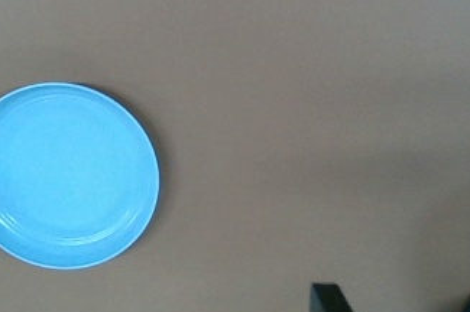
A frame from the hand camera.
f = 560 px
Question: What's the distance between the gripper's fingertips and the blue plate near (60, 163)?
Answer: About 429 mm from the blue plate near (60, 163).

